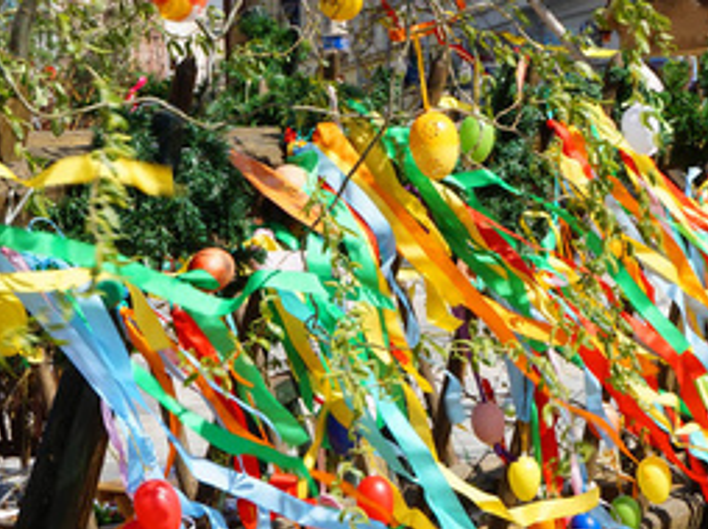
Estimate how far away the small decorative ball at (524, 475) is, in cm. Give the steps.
Edges: (524, 454), (524, 502)
True size ~ 6.1 cm
Size in the image = 502 - 454 = 48 px
Focal length ~ 2870 px
Depth = focal length * true size / size in the image = 2870 * 6.1 / 48 = 364.7 cm
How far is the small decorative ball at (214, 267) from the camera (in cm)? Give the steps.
Edges: (194, 254), (235, 279)
True size ~ 5.5 cm
Size in the image = sqrt((235 - 194)**2 + (279 - 254)**2) = 48 px
Depth = focal length * true size / size in the image = 2870 * 5.5 / 48 = 328.9 cm
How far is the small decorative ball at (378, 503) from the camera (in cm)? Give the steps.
Edges: (375, 474), (376, 520)
True size ~ 5.5 cm
Size in the image = sqrt((376 - 375)**2 + (520 - 474)**2) = 46 px
Depth = focal length * true size / size in the image = 2870 * 5.5 / 46 = 343.2 cm
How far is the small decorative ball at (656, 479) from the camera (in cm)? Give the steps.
Edges: (654, 455), (654, 504)
True size ~ 6.8 cm
Size in the image = 504 - 455 = 49 px
Depth = focal length * true size / size in the image = 2870 * 6.8 / 49 = 398.3 cm
